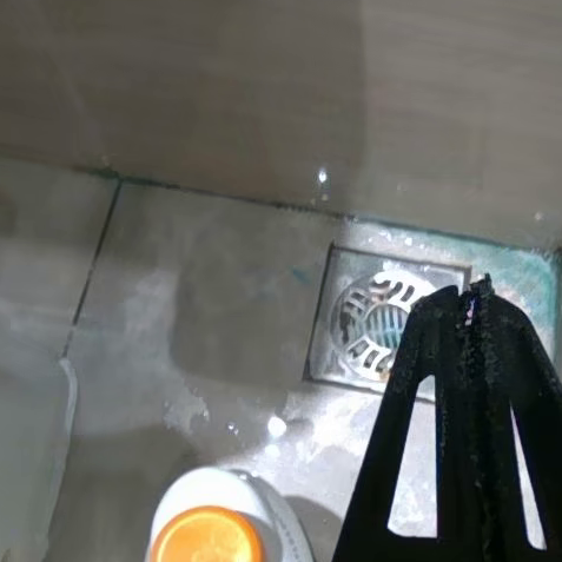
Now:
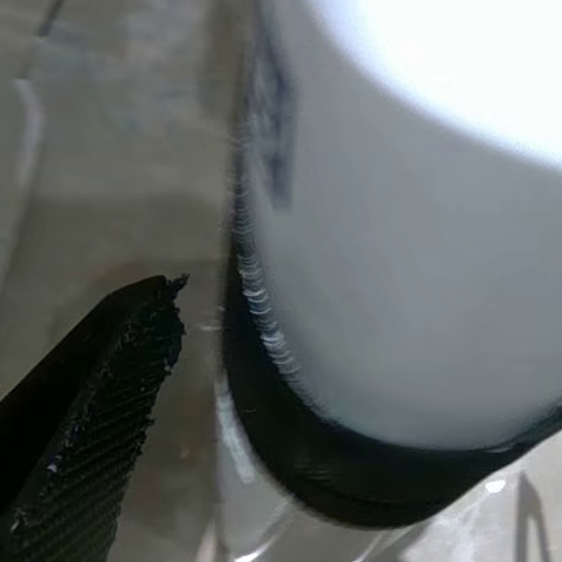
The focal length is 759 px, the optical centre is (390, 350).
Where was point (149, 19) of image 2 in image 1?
[138, 302]
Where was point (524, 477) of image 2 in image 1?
out of view
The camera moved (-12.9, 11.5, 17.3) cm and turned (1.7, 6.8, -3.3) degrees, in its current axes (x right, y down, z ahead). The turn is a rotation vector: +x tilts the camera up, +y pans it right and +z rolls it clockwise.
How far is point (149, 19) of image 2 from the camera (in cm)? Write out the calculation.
Match in image 1: (138, 302)
Lens distortion: small
Corrected for the turn = (138, 302) rotated by (-1.7, -6.8, 3.3) degrees = (37, 305)
Disparity in y = 305 − 19 = 286 px
Pixels from centre = 305 − 350 = -45 px
Depth = (focal length × move down − pixels from centre × move ahead) ÷ disparity = (759 × 11.5 − (-45) × 17.3) ÷ 286 = (8728.5 − (-778.5)) ÷ 286 = 9507 ÷ 286 = 33.2 cm
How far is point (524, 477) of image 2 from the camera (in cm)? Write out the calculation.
Match in image 1: out of view, so can't triangulate
Estimated depth ≈ 28.8 cm
